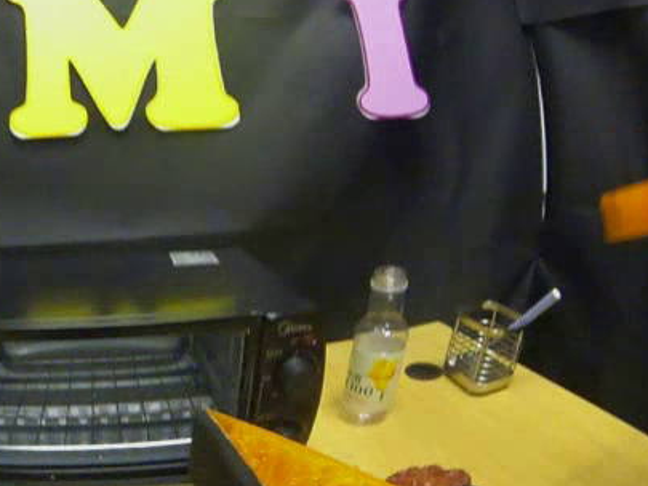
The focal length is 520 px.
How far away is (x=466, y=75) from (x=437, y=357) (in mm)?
589

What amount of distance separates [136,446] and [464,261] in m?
0.782

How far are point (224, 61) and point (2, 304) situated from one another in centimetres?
54.4

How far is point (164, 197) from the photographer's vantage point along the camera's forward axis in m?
0.701

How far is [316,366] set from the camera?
403 millimetres

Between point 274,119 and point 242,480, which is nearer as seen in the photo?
point 242,480

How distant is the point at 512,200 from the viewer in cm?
105.2

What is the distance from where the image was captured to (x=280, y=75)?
0.759 metres

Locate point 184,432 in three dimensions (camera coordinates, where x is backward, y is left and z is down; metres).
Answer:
(-0.431, 0.111, 0.198)

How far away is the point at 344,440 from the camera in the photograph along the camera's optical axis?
0.512 metres

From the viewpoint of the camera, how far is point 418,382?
2.100 feet

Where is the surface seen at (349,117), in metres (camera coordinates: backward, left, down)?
(-0.820, -0.052, -0.223)

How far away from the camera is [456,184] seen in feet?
3.210

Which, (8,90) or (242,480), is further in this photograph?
(8,90)

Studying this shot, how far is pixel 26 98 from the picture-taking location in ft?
1.912

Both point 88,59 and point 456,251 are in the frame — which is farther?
point 456,251

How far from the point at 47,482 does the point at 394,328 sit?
36.5cm

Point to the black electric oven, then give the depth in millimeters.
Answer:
(79, 373), 494 millimeters
